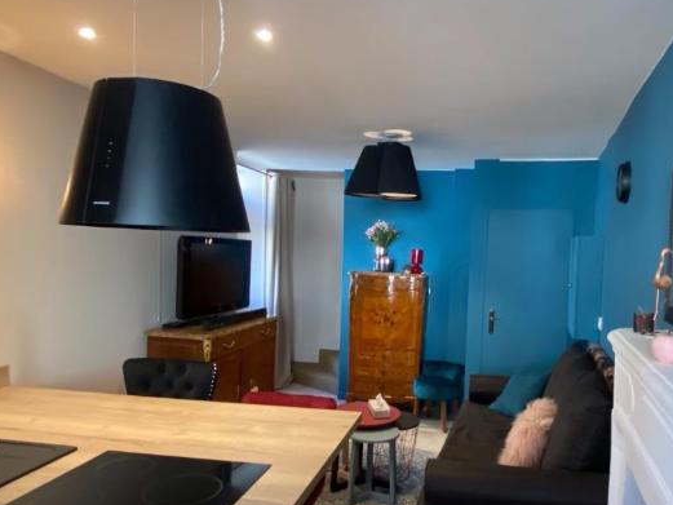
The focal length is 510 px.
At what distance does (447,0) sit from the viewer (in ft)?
6.02

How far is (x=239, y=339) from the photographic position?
4.43 metres

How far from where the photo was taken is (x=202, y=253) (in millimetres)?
4355

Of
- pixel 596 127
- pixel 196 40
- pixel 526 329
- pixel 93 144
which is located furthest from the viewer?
pixel 526 329

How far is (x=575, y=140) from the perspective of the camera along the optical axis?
3747 mm

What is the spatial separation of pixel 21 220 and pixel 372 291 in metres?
2.75

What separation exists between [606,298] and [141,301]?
3.22 m

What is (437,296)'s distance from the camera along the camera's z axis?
5.07 metres

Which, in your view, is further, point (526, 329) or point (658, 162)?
point (526, 329)

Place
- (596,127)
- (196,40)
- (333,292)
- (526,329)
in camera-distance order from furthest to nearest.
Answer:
(333,292)
(526,329)
(596,127)
(196,40)

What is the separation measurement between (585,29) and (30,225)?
279 centimetres

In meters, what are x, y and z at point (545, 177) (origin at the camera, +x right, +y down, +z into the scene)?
(1.94, -0.67, 4.48)

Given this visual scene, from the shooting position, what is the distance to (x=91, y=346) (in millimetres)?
3296

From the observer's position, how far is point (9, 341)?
2.76m

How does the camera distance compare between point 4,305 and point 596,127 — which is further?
point 596,127

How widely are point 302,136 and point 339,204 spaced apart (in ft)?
7.35

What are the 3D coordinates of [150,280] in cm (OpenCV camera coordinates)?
(-127, 23, 387)

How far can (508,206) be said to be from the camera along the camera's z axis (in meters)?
4.54

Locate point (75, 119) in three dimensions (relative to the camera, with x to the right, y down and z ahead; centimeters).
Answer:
(-143, -73, 322)

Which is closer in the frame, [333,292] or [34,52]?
[34,52]

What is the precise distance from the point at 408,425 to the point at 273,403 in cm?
85

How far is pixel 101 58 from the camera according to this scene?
2.75 metres

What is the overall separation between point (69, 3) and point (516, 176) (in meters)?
3.58
